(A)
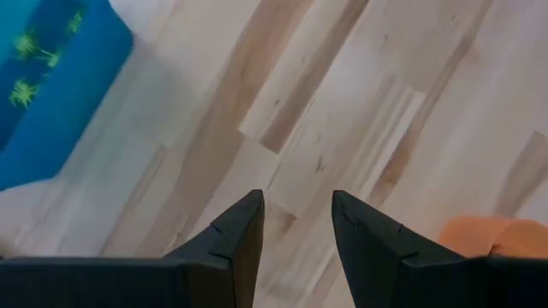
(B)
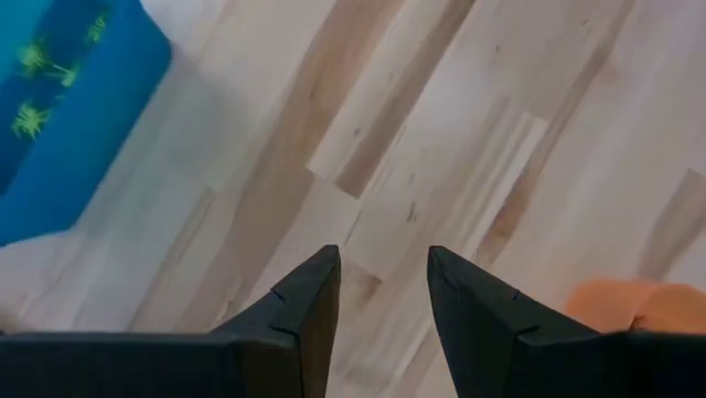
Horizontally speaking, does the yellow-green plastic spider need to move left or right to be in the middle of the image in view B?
right
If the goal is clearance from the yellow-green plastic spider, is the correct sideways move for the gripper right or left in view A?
right
